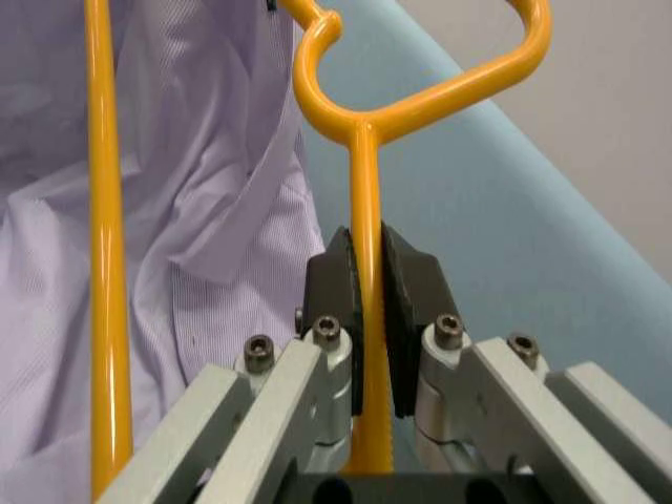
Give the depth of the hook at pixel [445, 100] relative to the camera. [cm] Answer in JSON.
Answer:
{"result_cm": 14}
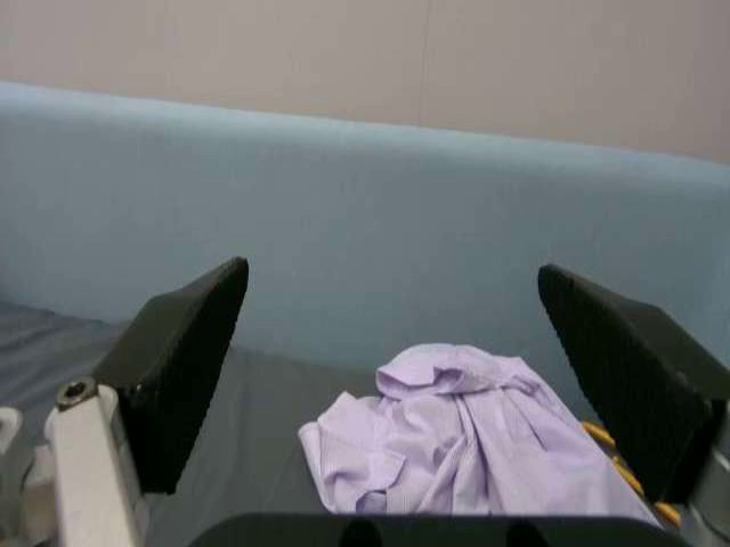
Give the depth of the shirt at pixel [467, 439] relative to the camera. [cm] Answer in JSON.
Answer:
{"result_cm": 46}
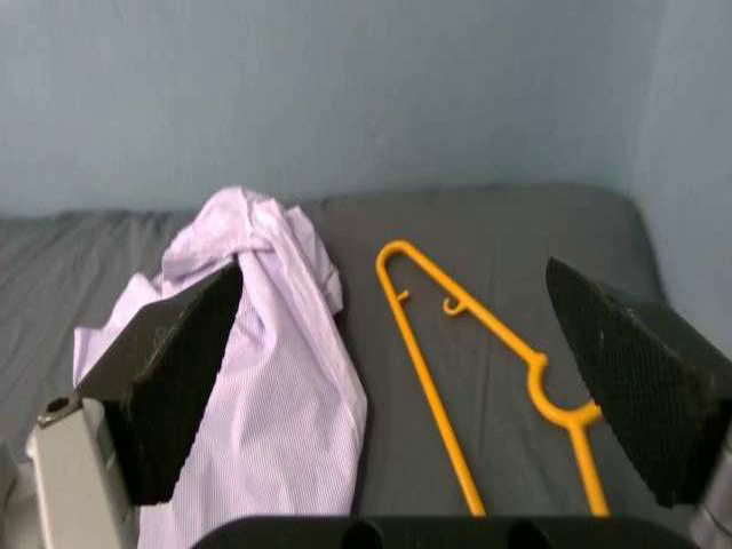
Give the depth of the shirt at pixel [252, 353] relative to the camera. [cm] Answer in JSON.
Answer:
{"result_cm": 38}
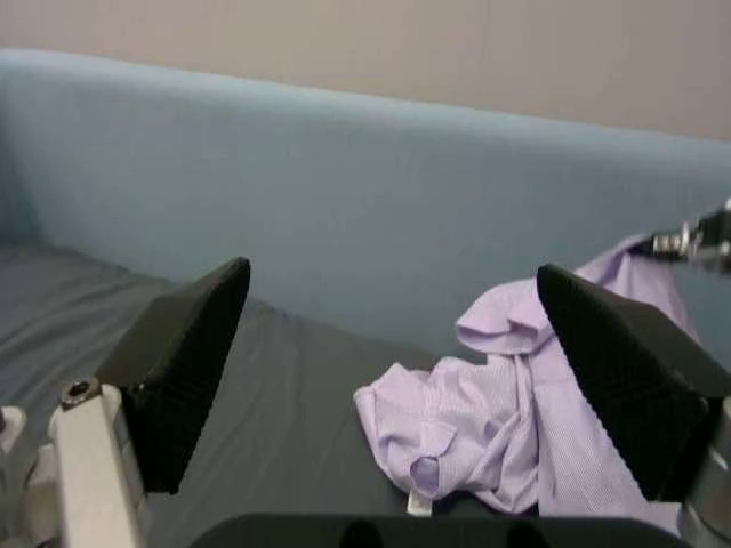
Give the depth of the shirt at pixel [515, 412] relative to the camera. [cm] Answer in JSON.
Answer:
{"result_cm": 47}
